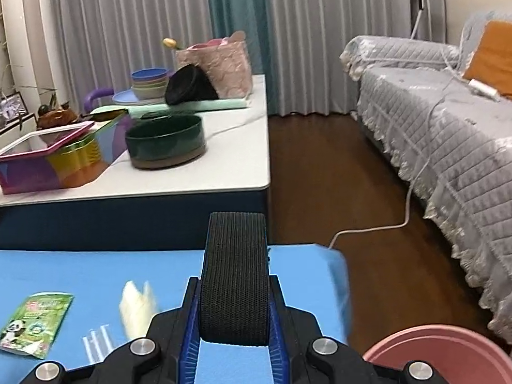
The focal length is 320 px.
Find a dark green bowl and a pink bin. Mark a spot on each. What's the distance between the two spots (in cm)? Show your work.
Dark green bowl: pixel (165, 141), depth ~ 49.0 cm
Pink bin: pixel (478, 369), depth ~ 28.9 cm
Offset across the image ~ 54.4 cm
Depth offset = 49.0 - 28.9 = 20.1 cm
Total distance = sqrt(offset across the image**2 + depth offset**2) = sqrt(54.4**2 + 20.1**2) = 58.0 cm
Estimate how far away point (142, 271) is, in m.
0.451
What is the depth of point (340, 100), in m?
2.096
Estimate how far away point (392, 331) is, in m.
0.638
